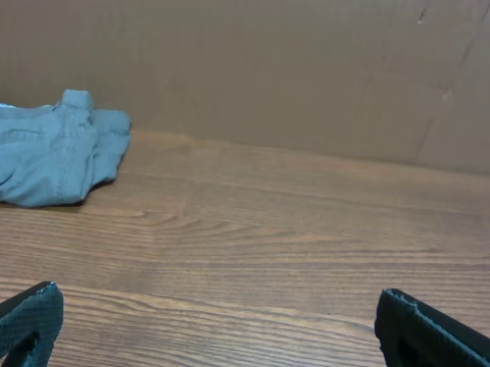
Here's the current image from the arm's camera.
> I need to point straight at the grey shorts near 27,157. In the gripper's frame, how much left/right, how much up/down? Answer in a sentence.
In gripper coordinates, pointing the fingers straight at the grey shorts near 27,157 calls for a shift of 24.1 centimetres to the left and 7.7 centimetres down.
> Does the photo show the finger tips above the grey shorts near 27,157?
No.
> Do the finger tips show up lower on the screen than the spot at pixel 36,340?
No.
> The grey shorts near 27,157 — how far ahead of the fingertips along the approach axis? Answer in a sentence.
Moving straight along its axis, the tool tip reaches the level of the grey shorts near 27,157 after 31.0 centimetres.
